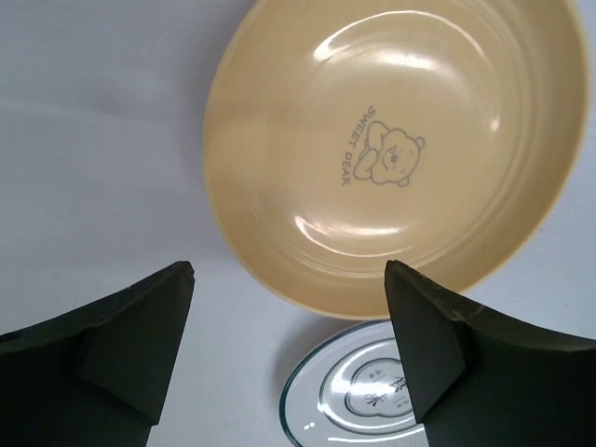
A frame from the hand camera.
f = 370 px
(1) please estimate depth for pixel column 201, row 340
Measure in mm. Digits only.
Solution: 269
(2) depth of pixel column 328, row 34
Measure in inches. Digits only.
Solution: 6.8
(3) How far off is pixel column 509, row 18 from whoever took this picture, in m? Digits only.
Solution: 0.174
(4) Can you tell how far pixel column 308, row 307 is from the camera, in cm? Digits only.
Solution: 21.8
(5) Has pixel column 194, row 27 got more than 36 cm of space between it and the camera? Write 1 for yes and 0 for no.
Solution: 0
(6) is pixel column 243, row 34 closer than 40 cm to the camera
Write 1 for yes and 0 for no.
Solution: 1
